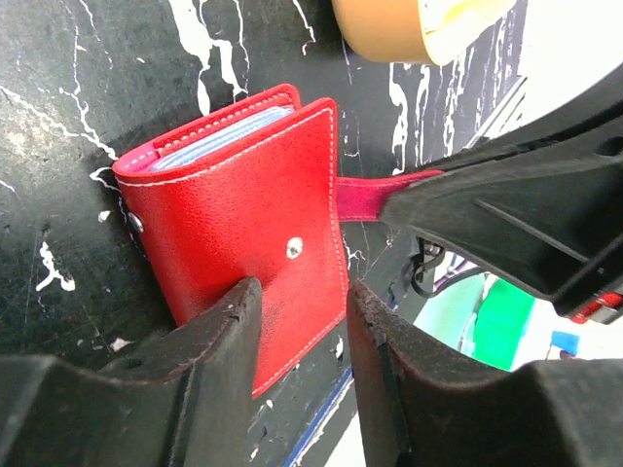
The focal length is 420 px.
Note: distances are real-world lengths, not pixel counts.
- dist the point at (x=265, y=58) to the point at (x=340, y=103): 2.4 inches
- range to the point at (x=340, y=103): 8.2 inches
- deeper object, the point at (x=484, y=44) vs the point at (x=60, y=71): the point at (x=484, y=44)
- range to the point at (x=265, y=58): 6.2 inches
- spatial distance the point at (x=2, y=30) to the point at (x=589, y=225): 7.5 inches
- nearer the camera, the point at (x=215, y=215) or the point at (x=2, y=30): the point at (x=2, y=30)
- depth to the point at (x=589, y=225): 6.3 inches
